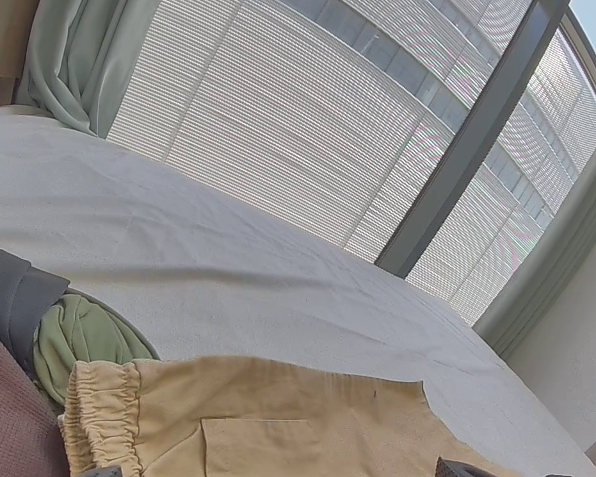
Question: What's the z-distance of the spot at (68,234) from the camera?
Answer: 0.36 m

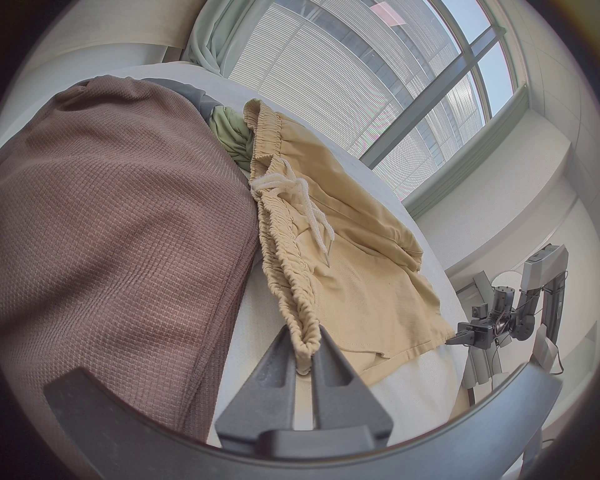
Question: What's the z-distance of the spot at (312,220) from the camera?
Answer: 0.14 m

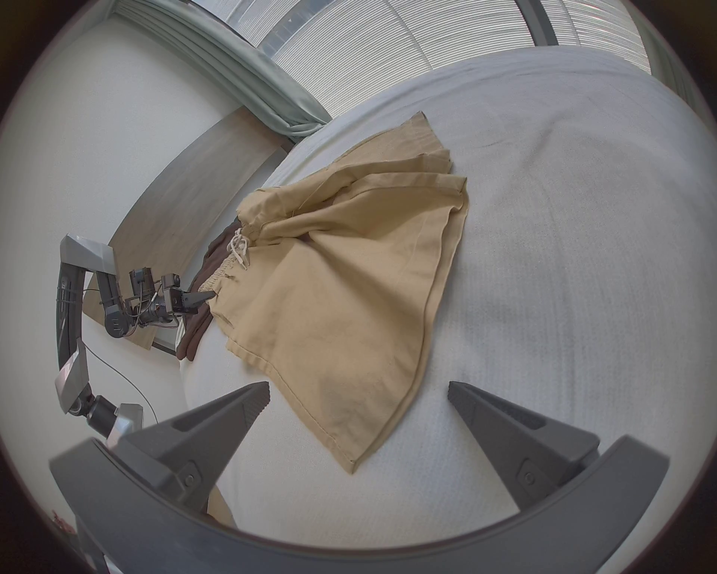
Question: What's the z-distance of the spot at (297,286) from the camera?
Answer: 0.20 m

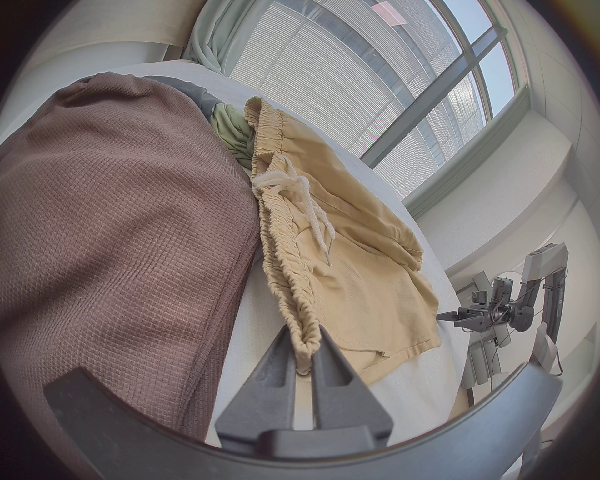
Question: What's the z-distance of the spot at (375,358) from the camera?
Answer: 0.13 m

